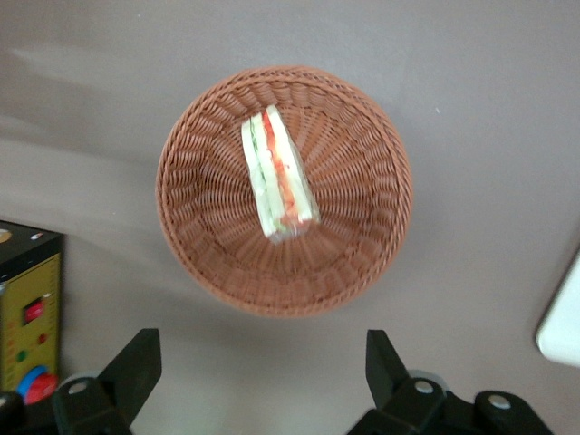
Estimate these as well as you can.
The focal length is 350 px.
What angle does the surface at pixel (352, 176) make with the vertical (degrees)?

82 degrees

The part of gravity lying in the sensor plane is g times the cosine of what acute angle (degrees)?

75 degrees

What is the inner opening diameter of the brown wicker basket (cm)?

27cm

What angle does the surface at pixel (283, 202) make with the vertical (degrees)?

48 degrees

